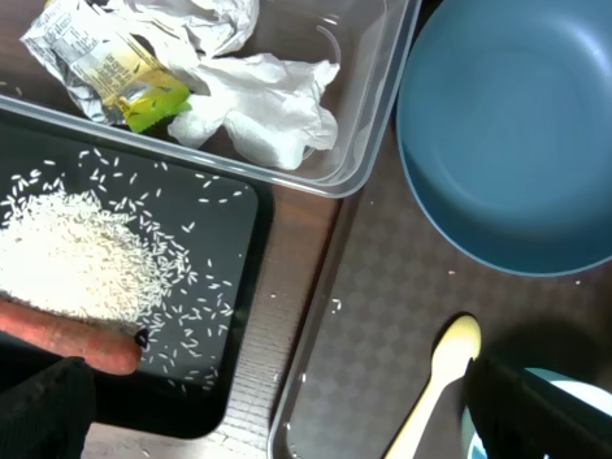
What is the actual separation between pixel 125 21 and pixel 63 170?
0.111 meters

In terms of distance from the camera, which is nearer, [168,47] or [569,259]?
[168,47]

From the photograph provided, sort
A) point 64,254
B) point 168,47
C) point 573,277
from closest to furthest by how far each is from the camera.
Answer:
point 168,47
point 64,254
point 573,277

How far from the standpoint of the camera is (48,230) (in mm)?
287

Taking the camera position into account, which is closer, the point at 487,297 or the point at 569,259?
the point at 569,259

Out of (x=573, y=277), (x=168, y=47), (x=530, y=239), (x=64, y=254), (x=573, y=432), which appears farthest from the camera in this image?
(x=573, y=277)

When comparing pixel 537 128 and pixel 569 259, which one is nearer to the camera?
pixel 569 259

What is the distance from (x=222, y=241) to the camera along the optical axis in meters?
0.305

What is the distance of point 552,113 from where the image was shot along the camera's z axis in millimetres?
322

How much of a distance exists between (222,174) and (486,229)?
0.197 meters

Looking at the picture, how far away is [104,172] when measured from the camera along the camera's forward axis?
28.9cm

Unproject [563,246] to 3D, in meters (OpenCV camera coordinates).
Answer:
(0.179, 0.012, 0.306)

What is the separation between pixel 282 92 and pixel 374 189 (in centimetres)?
10.4

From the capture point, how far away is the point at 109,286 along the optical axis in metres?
0.296

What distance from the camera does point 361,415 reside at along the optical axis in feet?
1.089

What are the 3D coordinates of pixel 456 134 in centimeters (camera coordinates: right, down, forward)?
(10.9, -6.9, 31.5)

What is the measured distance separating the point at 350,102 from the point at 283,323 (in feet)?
0.542

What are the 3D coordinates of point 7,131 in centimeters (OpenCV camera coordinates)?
(-20.8, -6.8, 27.8)

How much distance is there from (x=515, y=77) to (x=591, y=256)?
0.136 m

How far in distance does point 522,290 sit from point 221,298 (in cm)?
23.2

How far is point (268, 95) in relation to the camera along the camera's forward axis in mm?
253

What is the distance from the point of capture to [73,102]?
0.281m

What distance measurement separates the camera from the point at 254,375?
0.320 metres
